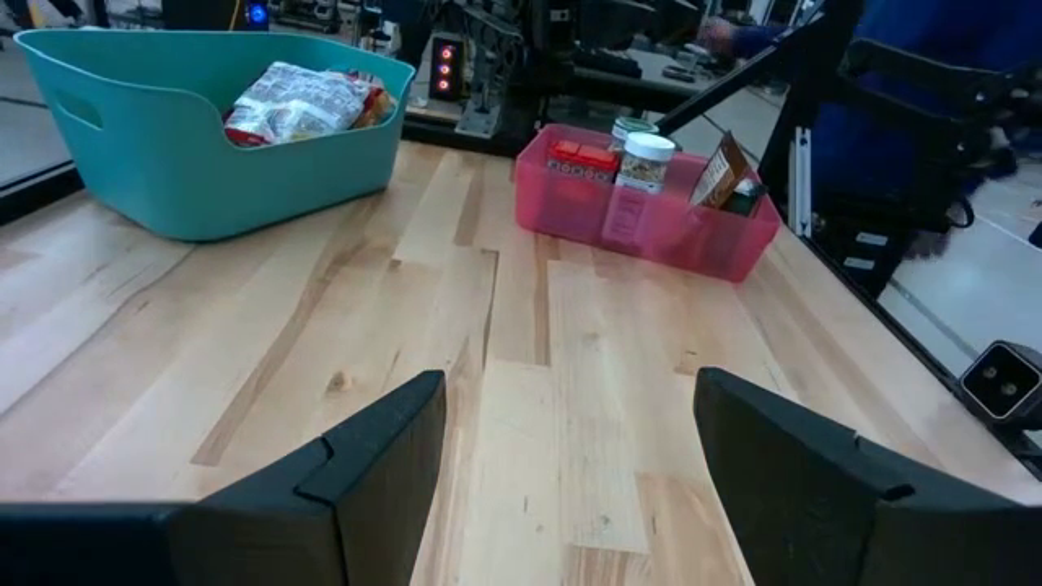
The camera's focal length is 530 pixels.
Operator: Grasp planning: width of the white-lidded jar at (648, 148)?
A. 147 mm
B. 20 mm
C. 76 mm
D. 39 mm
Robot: D
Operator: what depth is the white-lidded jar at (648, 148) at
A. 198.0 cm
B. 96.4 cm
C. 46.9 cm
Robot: C
